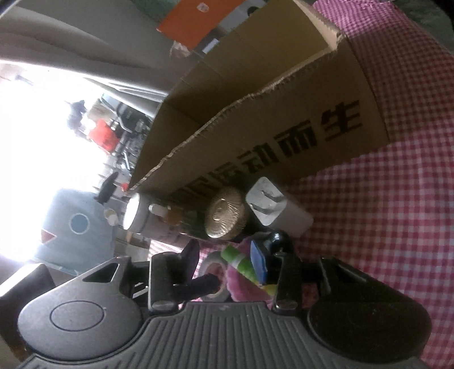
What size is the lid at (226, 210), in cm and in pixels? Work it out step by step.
Physical size ≈ 5.2 cm
Edges: (223, 239), (230, 187)
Apparent size = √((230 - 223)² + (239 - 187)²) = 52 px
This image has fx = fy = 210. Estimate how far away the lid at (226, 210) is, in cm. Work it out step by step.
Depth = focal length × physical size / apparent size = 210 × 5.2 / 52 = 21.0 cm
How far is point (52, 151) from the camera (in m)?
1.59
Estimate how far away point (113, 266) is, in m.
0.07
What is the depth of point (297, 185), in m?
0.21
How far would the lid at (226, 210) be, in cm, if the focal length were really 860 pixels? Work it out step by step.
Depth = focal length × physical size / apparent size = 860 × 5.2 / 52 = 86.0 cm
